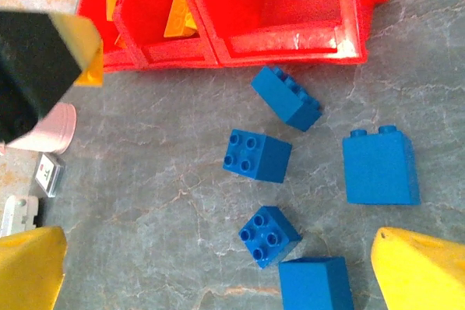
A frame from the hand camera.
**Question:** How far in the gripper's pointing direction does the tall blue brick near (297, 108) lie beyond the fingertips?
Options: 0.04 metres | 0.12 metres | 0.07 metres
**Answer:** 0.12 metres

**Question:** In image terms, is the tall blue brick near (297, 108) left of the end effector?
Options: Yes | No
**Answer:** No

